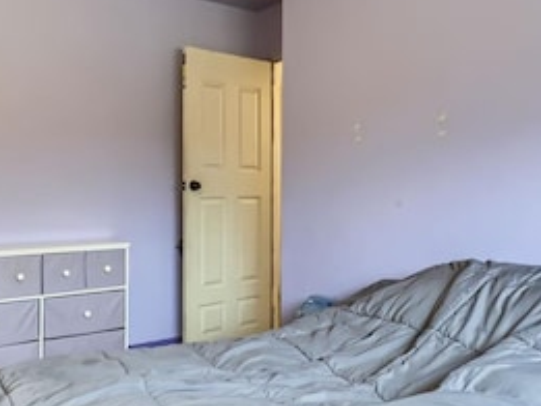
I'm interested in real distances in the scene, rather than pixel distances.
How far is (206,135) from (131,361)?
2280mm

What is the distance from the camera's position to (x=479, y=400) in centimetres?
112

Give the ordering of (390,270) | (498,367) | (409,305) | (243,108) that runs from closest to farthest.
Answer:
(498,367)
(409,305)
(390,270)
(243,108)

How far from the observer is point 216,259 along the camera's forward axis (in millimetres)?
3985

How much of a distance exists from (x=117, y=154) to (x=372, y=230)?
5.89ft

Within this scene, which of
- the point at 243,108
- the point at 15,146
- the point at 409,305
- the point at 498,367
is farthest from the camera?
the point at 243,108

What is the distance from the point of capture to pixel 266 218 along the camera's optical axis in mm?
4237

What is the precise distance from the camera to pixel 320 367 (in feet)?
5.91

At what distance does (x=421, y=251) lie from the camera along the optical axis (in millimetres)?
2566

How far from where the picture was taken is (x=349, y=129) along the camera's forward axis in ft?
9.62

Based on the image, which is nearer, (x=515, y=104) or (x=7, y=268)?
(x=515, y=104)

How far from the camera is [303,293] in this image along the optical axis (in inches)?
126

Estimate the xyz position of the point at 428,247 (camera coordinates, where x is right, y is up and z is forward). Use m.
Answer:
(0.66, -0.18, 2.54)

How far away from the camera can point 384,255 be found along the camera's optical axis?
9.00 feet

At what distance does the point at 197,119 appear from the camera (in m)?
3.83

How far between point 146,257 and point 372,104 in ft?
6.18

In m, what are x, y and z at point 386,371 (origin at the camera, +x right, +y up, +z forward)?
(0.32, -0.46, 1.69)

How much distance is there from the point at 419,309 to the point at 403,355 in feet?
0.95

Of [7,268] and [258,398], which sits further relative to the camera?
[7,268]

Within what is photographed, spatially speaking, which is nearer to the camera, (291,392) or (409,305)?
(291,392)

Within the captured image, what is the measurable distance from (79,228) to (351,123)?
1792 mm

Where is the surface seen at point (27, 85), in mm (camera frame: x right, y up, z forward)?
(-1374, 671, 3465)

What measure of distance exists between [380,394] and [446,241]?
1017mm
